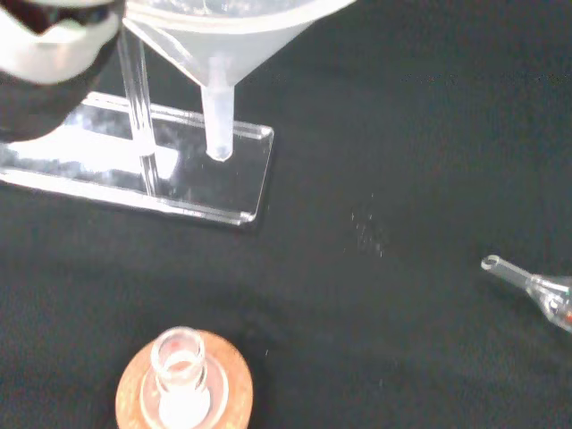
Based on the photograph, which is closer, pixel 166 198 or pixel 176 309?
pixel 176 309

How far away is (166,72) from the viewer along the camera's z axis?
50.4 cm

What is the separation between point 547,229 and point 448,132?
120mm

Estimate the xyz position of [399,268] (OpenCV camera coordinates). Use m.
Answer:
(0.085, 0.041, 0.416)

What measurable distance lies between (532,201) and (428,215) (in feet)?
0.314

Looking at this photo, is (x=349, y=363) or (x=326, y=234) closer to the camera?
(x=349, y=363)

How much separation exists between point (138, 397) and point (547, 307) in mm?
295

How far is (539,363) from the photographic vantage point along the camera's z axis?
38.6cm

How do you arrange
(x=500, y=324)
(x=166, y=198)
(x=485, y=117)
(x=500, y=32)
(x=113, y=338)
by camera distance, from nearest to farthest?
(x=113, y=338), (x=500, y=324), (x=166, y=198), (x=485, y=117), (x=500, y=32)

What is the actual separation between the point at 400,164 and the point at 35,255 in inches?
11.73

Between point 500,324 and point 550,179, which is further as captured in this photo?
point 550,179

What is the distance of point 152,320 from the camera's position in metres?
0.372

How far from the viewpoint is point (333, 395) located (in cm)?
35.7

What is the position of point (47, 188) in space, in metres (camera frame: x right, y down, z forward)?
(-0.184, -0.021, 0.421)

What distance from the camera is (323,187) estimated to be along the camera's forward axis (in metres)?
0.451

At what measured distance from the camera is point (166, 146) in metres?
0.457

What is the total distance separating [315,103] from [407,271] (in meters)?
0.183

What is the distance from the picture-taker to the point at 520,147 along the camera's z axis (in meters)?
0.502

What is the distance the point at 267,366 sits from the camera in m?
0.363

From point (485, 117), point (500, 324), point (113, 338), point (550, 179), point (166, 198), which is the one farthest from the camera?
point (485, 117)

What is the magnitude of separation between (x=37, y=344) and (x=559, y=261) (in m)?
0.387

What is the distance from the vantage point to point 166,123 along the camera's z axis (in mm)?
471

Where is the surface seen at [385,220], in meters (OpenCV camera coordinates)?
(0.078, 0.004, 0.439)
